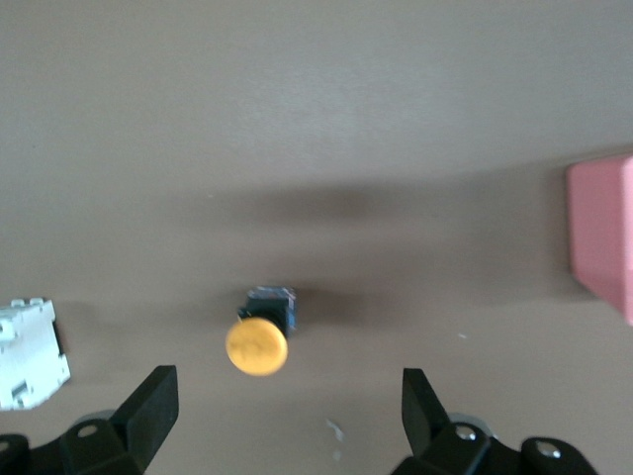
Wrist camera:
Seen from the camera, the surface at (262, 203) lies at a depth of 30.5 centimetres.
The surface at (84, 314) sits 33.2 centimetres from the camera.
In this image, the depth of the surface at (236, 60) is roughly 28.2 centimetres.
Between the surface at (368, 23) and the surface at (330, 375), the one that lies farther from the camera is the surface at (330, 375).
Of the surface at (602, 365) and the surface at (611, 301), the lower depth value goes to the surface at (611, 301).
